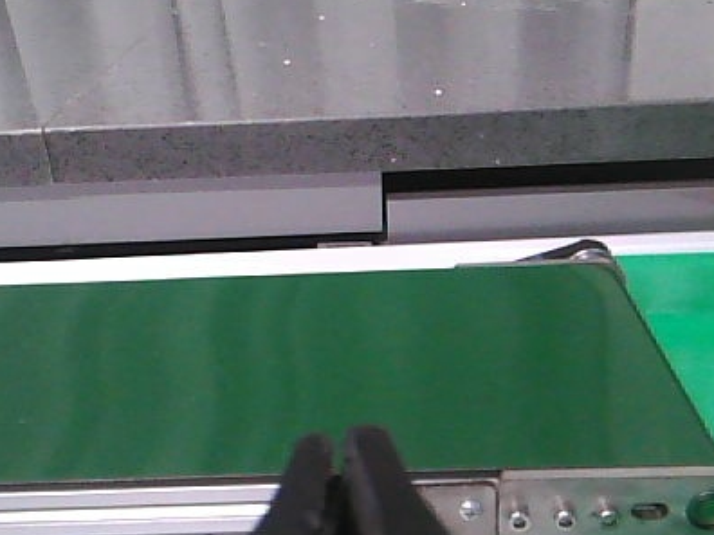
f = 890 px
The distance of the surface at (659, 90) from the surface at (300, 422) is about 39 centimeters.
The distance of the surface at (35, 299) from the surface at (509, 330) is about 22 centimeters.
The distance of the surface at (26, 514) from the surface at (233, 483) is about 7 centimeters.
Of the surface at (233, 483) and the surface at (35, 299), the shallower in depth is the surface at (233, 483).
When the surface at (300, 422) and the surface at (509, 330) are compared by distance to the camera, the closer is the surface at (300, 422).
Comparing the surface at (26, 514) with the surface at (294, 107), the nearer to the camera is the surface at (26, 514).
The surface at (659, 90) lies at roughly 60 centimeters from the camera.
